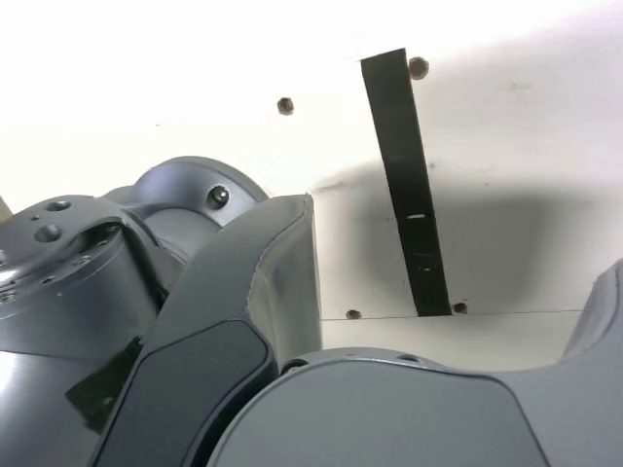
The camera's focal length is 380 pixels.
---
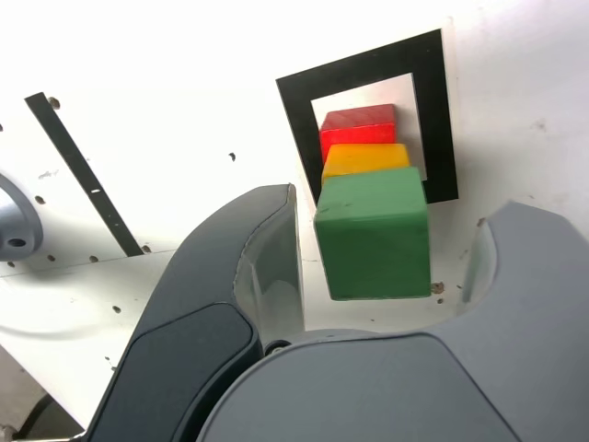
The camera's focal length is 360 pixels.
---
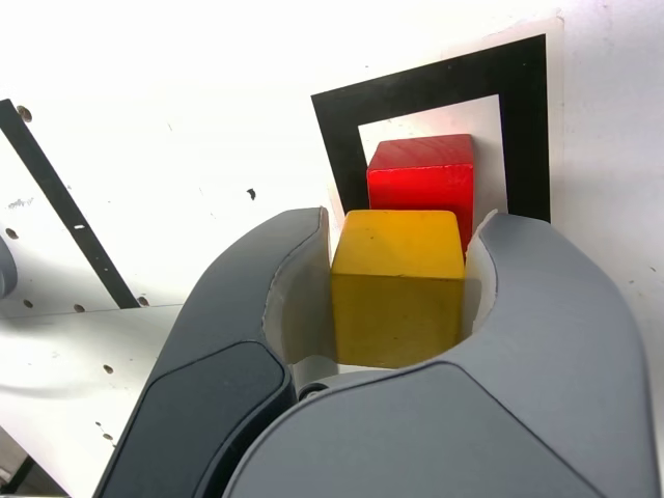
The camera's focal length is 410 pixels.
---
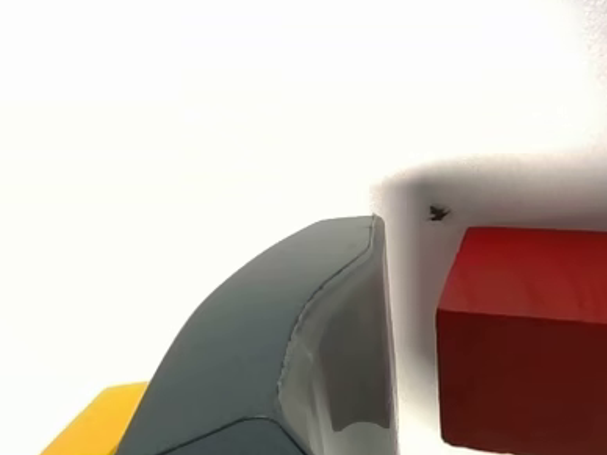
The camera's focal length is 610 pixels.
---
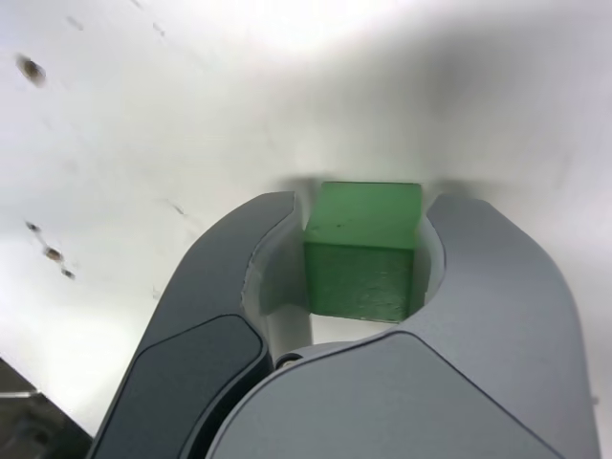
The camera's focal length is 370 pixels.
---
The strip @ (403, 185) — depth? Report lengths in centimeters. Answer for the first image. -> 19.3 cm
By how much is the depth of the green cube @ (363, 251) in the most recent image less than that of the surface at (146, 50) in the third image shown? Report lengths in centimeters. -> 7.5 cm
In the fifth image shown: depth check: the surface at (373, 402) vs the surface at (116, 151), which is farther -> The surface at (116, 151)
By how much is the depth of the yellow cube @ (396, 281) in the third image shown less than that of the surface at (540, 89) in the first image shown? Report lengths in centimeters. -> 3.9 cm
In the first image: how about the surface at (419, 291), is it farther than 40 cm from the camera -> No
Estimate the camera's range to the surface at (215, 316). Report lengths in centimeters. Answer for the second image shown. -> 7.2 cm
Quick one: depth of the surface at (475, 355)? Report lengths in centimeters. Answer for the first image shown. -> 23.7 cm
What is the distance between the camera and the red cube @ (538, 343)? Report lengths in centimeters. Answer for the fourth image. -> 11.5 cm
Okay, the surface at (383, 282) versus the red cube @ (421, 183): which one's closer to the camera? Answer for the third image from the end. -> The surface at (383, 282)
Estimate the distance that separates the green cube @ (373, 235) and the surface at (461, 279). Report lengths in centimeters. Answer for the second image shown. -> 19.0 cm
